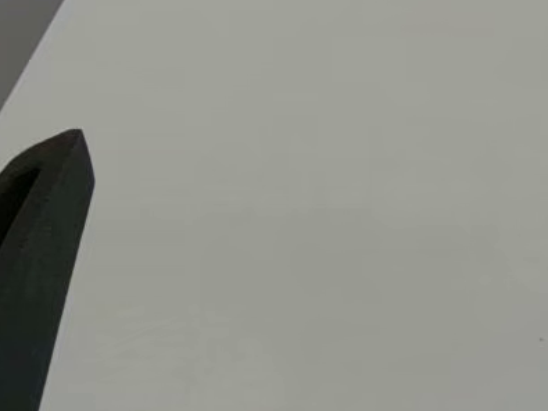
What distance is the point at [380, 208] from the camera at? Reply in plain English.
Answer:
About 18.8 inches from the camera.
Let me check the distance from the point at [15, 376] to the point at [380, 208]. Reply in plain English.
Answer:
~15.6 inches
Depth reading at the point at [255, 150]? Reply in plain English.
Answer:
About 20.7 inches from the camera.
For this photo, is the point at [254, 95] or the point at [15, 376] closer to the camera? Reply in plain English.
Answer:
The closer one is the point at [15, 376].
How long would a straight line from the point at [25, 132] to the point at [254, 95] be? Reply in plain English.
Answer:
They're about 5.5 inches apart.
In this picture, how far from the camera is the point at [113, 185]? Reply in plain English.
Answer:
It's roughly 20.2 inches from the lens.
